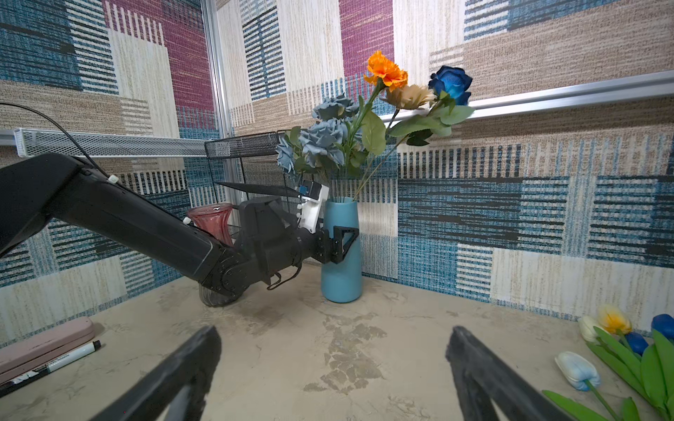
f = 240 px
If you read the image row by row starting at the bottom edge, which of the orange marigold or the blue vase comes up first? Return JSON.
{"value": "the blue vase"}

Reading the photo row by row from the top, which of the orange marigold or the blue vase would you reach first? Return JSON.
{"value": "the orange marigold"}

